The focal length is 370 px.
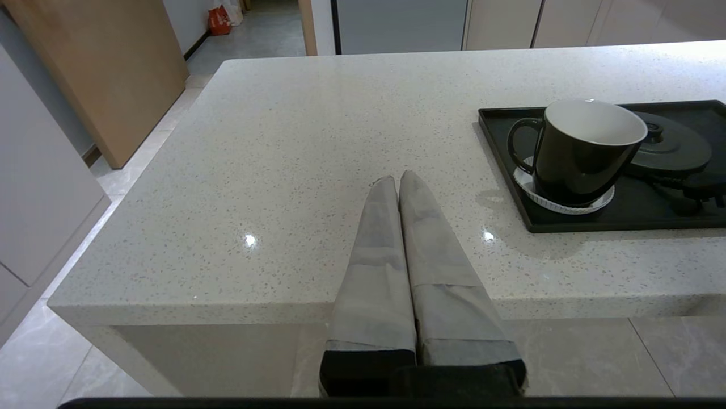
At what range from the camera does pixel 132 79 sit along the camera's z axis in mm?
2164

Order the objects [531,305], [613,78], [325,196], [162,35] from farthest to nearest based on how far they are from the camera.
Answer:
[162,35] > [613,78] > [325,196] > [531,305]

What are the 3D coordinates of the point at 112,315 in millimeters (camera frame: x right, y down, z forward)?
(-250, 105, 364)

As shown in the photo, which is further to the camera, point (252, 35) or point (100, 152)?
point (252, 35)

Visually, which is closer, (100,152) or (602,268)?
(602,268)

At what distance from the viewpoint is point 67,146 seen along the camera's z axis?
1.569m

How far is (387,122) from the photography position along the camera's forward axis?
574 mm

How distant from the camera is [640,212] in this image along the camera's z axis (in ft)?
1.323

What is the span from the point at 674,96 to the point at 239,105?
72.1 cm

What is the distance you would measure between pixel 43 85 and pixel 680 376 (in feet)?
8.803

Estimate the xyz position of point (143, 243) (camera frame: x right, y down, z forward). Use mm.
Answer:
(-244, 38, 405)

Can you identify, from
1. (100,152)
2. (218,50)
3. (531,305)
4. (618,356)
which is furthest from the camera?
(218,50)

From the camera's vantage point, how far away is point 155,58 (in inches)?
95.51

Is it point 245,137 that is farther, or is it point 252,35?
point 252,35

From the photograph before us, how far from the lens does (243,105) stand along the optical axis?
63.1 centimetres

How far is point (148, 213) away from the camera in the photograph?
0.437 metres

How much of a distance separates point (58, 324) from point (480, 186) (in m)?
1.606

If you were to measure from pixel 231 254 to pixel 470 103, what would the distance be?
0.443 metres

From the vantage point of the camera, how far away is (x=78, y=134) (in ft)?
6.120

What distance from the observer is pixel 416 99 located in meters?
0.628

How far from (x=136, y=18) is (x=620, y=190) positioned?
2712 millimetres

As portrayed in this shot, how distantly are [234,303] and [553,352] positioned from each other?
1147 mm

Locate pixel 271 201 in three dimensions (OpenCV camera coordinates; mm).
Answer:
(-111, -10, 445)
